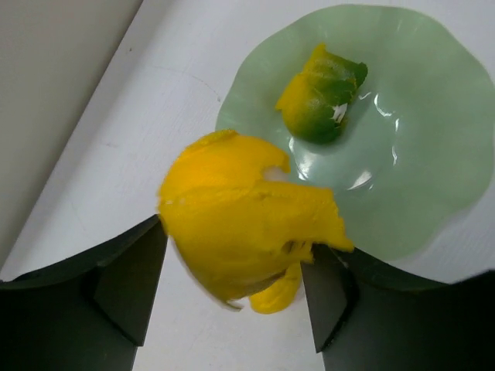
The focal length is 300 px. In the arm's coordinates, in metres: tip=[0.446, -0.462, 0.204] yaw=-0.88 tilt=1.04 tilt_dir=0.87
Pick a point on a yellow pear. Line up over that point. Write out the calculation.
Yellow pear: pixel (247, 224)
Where the gripper would land: (230, 222)
Error right in the image ≈ 0.021 m
Error up in the image ≈ -0.002 m
Image right, in the arm's axes = (cos(yaw), sin(yaw)) = (cos(-0.88), sin(-0.88)) = (0.637, -0.771)
Image up, in the arm's axes = (-sin(yaw), cos(yaw)) = (0.771, 0.637)
Move = error right * image right + error up * image up = 0.021 * (0.637, -0.771) + (-0.002) * (0.771, 0.637) = (0.012, -0.017) m
New position = tip + move = (0.446, -0.462) + (0.012, -0.017) = (0.458, -0.479) m
Length of the move = sqrt(0.012^2 + (-0.017)^2) = 0.021 m
Lined up before the move (within 0.02 m)? 0.021 >= 0.02, so no
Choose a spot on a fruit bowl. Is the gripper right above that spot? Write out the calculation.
Fruit bowl: pixel (433, 163)
Where the gripper would land: (230, 222)
Error right in the image ≈ 0.131 m
Error up in the image ≈ 0.052 m
Image right, in the arm's axes = (cos(yaw), sin(yaw)) = (cos(-0.88), sin(-0.88)) = (0.637, -0.771)
Image up, in the arm's axes = (-sin(yaw), cos(yaw)) = (0.771, 0.637)
Move = error right * image right + error up * image up = 0.131 * (0.637, -0.771) + 0.052 * (0.771, 0.637) = (0.124, -0.068) m
New position = tip + move = (0.446, -0.462) + (0.124, -0.068) = (0.570, -0.530) m
Length of the move = sqrt(0.124^2 + (-0.068)^2) = 0.141 m
Lined up (within 0.02 m)? 0.141 >= 0.02, so no
